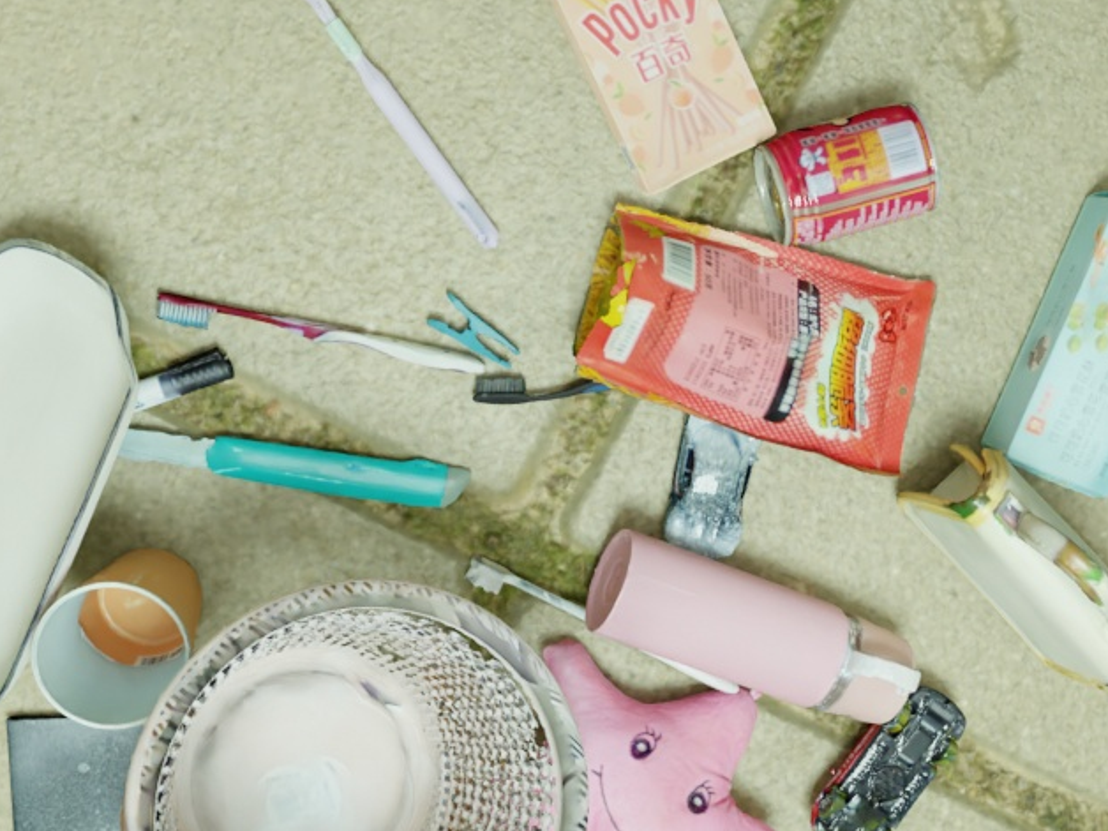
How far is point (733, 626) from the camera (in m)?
0.929
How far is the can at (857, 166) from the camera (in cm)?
93.6
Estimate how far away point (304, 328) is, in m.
0.918
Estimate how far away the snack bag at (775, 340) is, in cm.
94.6
